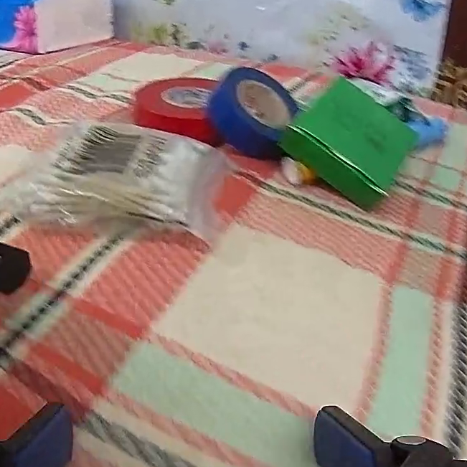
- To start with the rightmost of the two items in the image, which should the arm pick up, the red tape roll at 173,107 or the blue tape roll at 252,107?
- the blue tape roll
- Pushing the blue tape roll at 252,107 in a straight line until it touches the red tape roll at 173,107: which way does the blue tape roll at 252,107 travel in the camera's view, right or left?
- left
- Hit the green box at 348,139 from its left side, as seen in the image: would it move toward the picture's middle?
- no
